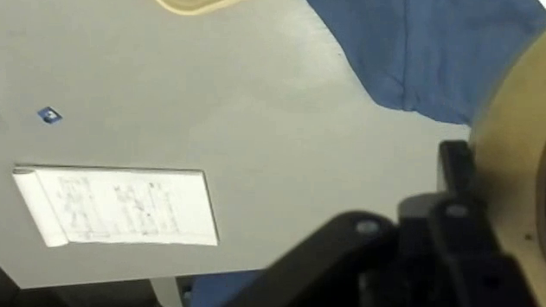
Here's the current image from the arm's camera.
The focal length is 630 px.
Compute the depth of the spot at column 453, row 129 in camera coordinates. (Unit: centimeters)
Estimated at 63.9 cm.
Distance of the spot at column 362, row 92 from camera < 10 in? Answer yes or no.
No
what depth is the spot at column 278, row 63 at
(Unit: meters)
The spot at column 278, row 63 sits about 0.608 m away.
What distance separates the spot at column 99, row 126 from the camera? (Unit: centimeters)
The camera is 69.8 cm from the spot at column 99, row 126.
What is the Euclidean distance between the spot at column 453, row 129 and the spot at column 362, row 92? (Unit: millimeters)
107 mm
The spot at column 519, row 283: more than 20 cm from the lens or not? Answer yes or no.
No
